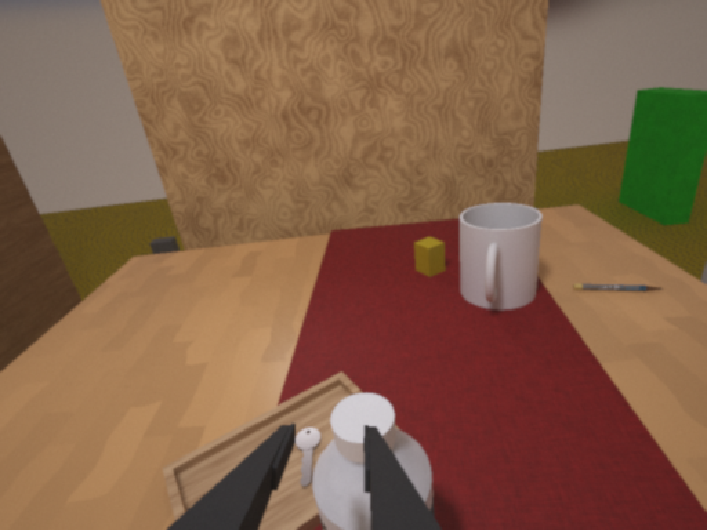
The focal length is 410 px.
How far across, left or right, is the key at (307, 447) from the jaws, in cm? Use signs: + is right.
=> -3.3
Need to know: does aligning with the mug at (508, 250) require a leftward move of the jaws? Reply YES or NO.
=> NO
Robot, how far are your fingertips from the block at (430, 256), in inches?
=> 17.4
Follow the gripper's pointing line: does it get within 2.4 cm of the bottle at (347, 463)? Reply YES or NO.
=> NO
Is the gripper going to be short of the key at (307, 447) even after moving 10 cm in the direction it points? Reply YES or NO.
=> YES
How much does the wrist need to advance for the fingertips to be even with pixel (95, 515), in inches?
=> 6.6
